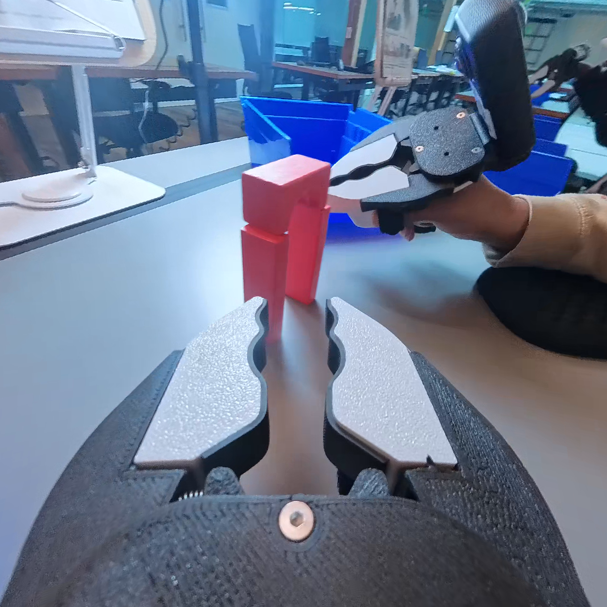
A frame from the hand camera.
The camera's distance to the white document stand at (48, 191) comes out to 0.368 m.
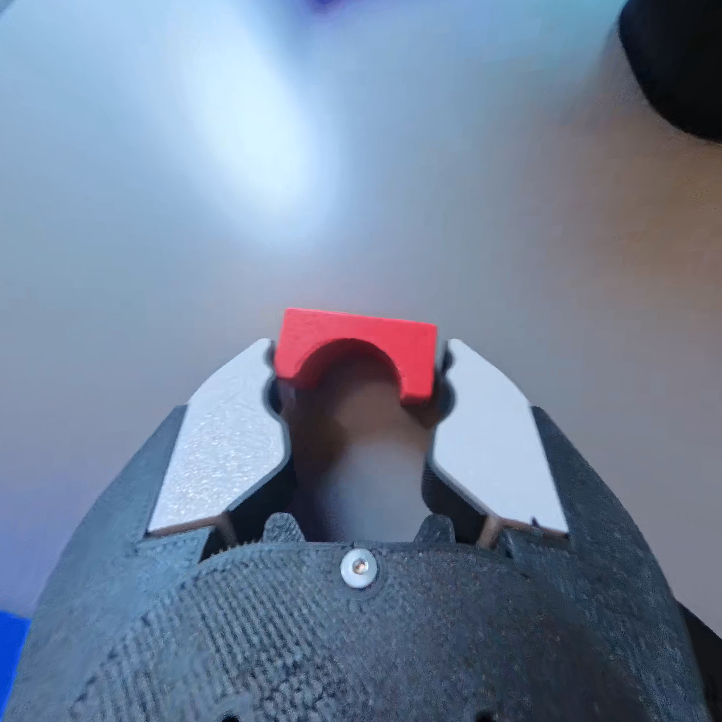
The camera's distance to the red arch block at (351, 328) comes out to 0.118 m.
